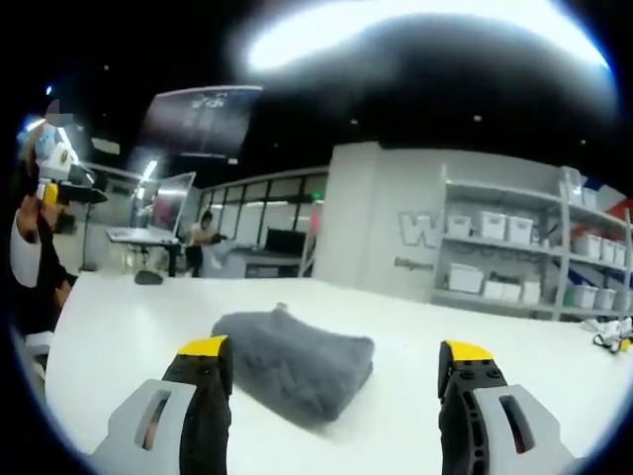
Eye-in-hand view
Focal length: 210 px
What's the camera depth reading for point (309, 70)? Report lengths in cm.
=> 177.7 cm
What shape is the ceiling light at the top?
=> A curved arc
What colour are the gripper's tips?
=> Yellow
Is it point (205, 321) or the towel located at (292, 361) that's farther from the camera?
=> point (205, 321)
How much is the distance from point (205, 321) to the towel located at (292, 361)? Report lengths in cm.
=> 26.6 cm
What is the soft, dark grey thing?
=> A folded towel or cloth
